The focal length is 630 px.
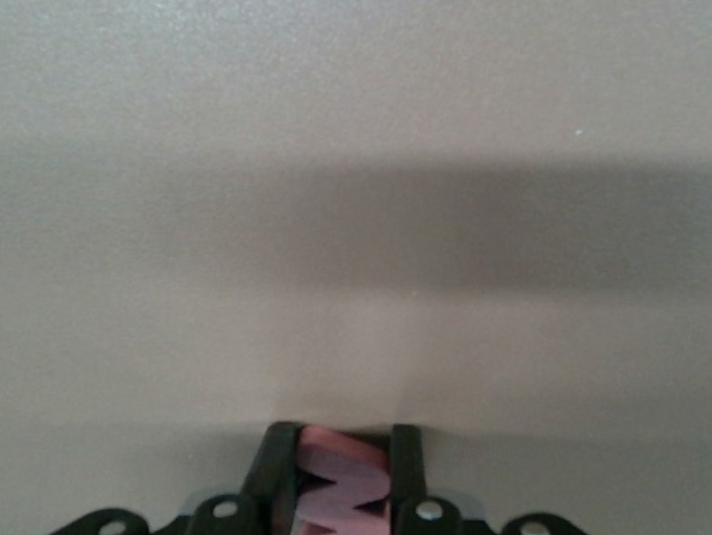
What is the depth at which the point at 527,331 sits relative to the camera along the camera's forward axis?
0.489 ft

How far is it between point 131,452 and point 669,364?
13.7cm

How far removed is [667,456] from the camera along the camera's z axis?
0.156 meters

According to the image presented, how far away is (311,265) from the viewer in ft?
0.486

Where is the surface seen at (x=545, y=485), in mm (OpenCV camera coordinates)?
(49, 56, 160)

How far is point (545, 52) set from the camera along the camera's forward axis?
0.131 meters

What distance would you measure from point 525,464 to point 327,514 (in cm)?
5.1

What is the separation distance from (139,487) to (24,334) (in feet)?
0.162

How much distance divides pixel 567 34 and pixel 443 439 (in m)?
0.101

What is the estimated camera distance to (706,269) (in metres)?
0.142

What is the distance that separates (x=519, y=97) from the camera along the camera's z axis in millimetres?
134

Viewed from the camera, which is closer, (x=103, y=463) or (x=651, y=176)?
(x=651, y=176)

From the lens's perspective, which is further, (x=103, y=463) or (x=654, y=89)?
(x=103, y=463)

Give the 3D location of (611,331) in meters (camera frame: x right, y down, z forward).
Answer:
(0.061, 0.015, 0.148)

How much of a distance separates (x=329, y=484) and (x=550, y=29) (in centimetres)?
11.6

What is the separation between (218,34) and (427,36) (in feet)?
0.150

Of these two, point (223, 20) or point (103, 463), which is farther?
point (103, 463)

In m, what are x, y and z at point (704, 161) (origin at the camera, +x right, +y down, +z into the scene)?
(0.079, -0.024, 0.135)

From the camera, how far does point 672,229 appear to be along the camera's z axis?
0.140 m

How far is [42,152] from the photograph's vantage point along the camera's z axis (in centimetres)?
14.5

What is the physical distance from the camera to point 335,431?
16.0 cm
